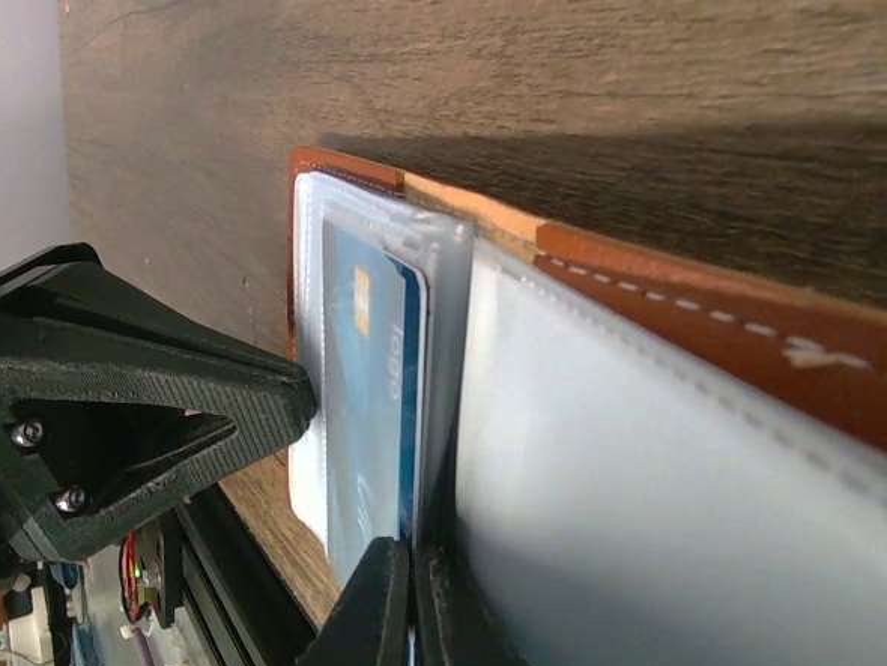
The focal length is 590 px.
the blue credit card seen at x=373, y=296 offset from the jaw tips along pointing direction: 2.4 cm
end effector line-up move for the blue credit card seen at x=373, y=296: left 0.7 cm / up 3.9 cm
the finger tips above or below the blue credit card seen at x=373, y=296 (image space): below
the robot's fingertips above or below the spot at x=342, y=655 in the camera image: above
